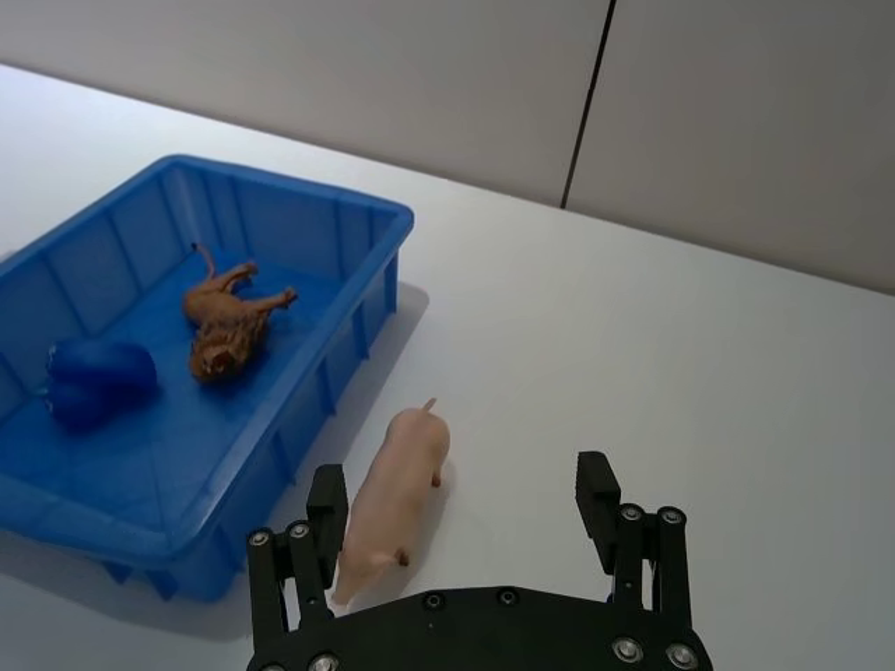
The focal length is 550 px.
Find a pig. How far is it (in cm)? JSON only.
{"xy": [396, 498], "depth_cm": 23.0}
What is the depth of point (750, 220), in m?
0.447
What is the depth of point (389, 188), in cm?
49.4
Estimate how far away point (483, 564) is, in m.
0.258
